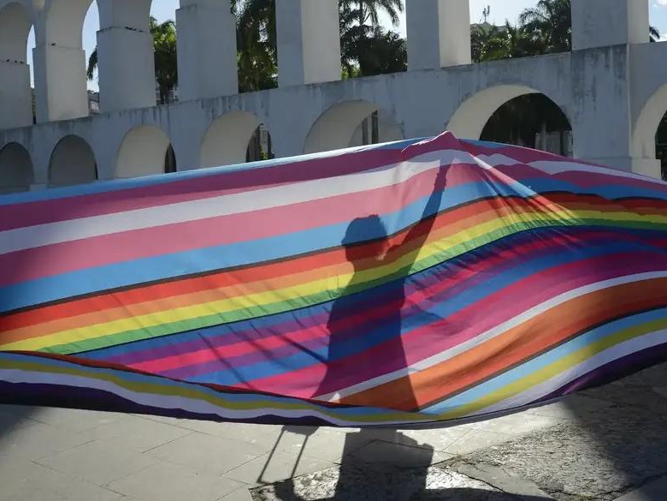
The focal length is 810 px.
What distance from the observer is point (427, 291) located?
387cm

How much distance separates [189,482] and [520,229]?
2072 millimetres

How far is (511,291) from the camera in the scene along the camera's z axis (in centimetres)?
389

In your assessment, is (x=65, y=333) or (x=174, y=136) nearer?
(x=65, y=333)

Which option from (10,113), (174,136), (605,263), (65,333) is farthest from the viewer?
(10,113)

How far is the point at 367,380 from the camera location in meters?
3.46

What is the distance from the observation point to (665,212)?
195 inches

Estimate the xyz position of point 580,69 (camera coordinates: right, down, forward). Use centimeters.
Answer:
(403, -295, 1308)

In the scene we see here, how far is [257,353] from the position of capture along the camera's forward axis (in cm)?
351

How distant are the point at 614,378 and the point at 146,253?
2.23 m

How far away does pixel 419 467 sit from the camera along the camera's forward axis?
3.92 m

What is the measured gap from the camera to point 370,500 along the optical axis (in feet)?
11.6

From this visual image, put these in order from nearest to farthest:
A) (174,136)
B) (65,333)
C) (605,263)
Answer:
(65,333), (605,263), (174,136)

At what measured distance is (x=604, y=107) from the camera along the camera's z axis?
1282cm

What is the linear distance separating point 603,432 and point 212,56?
54.9 feet

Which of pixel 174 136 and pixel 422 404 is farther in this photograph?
pixel 174 136

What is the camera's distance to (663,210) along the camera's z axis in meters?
4.96

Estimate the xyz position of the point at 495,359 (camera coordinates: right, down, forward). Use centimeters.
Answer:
(72, 49, 360)

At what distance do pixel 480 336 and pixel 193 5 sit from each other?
1703 centimetres

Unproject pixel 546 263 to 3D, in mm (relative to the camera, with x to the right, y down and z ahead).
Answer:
(1077, 65, 4053)

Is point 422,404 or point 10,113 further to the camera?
point 10,113

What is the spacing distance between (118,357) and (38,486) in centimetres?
112

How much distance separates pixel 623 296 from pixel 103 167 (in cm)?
1925
